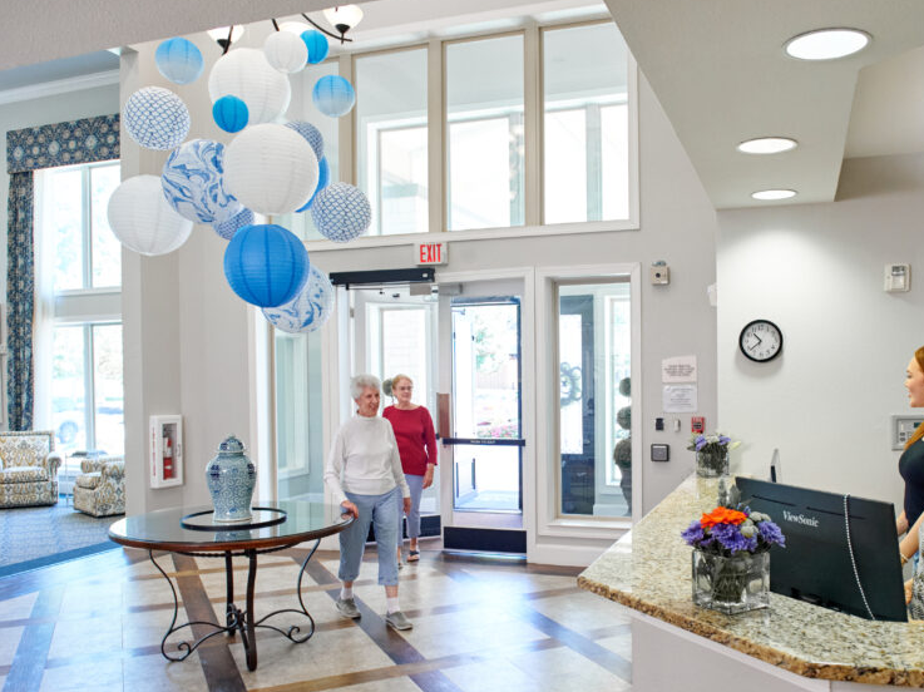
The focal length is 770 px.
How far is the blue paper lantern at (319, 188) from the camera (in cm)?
444.1
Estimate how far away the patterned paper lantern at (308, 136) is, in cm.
429.7
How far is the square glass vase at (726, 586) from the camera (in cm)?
177.1
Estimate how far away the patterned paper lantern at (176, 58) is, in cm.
410.5
